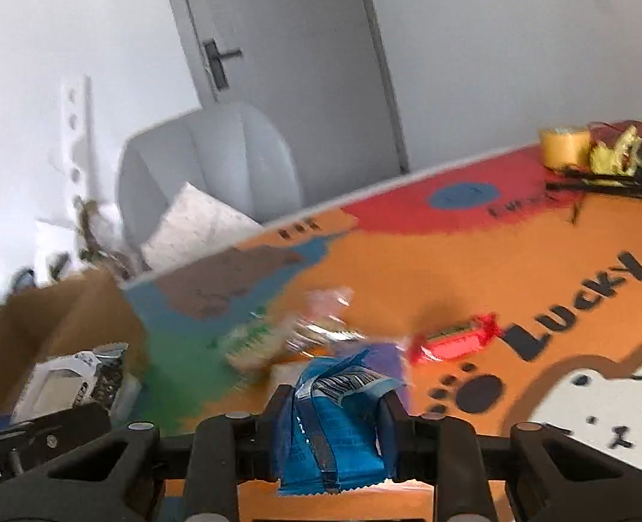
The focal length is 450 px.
Judging from the image, how far is the colourful mat at (596, 361) from the blue snack packet at (332, 433)? (Unit: cm)

About 23.1 cm.

What's nearer the camera in this picture, the blue snack packet at (332, 433) or the surface at (443, 133)?

The blue snack packet at (332, 433).

which of the red bar at (452, 337) and the black rack at (632, 182) does the camera see from farther away

The black rack.

